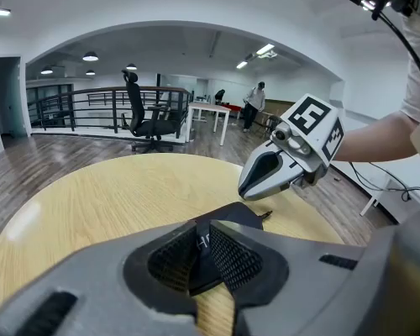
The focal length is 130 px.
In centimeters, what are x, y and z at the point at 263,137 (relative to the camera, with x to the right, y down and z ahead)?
(177.3, -99.8, 398.2)

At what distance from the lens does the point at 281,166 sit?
0.613ft

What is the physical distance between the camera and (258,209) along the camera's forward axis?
22.9 centimetres

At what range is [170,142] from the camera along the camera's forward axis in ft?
7.09

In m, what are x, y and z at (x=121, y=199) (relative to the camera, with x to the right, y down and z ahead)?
(-0.149, 0.056, 0.188)

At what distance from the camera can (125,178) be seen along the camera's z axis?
0.757 feet

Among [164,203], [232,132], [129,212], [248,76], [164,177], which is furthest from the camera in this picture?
[248,76]

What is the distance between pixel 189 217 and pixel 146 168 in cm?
16.3

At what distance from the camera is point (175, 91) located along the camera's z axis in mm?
1831

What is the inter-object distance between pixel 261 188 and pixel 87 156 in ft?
7.32

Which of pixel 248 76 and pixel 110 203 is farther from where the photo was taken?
pixel 248 76

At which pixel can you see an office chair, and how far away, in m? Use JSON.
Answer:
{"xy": [136, 103], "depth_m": 1.339}

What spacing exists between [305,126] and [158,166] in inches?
11.83

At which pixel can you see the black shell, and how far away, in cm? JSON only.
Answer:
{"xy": [231, 217], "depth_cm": 14.0}

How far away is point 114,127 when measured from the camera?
200.7 cm

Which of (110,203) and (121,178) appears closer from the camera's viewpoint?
(110,203)

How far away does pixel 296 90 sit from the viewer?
3.56 m

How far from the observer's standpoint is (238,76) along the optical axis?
16.381 ft

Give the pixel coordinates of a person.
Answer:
(254, 101)

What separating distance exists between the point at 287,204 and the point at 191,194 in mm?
204
